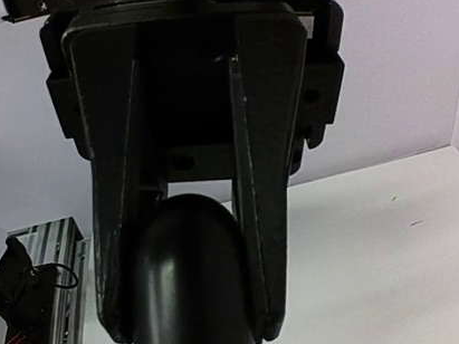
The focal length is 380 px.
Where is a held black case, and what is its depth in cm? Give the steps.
Pixel: (191, 294)
Opposite edges: (133, 330), (249, 324)
Size in pixels = sqrt((249 - 133)^2 + (330 - 324)^2) = 116 px
Physical size: about 2.3 cm
Depth = focal length * physical size / size in pixels = 380 * 2.3 / 116 = 7.5 cm
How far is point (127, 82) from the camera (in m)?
0.095
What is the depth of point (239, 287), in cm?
7.4
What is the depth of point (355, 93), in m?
0.564
